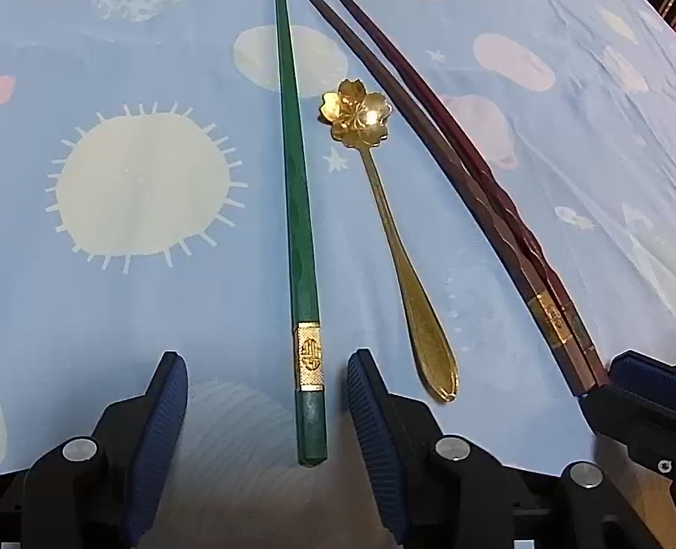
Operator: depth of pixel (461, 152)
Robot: Around 0.177 m.
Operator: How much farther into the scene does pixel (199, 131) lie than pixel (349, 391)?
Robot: By about 0.031 m.
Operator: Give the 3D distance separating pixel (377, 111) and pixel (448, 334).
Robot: About 0.085 m, straight-line.
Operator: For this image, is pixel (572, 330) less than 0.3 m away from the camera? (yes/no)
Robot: Yes.
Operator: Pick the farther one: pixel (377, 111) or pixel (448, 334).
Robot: The more distant is pixel (377, 111).
